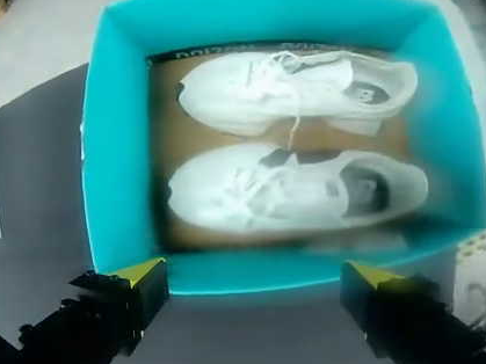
From the image, the width of the white shoe at pixel (244, 187) is estimated at 8.2 centimetres.
Looking through the camera, the white shoe at pixel (244, 187) is about 23.7 centimetres away.
The direct distance between the white shoe at pixel (244, 187) and the teal shoebox at pixel (244, 9) works out to 20.0 centimetres.
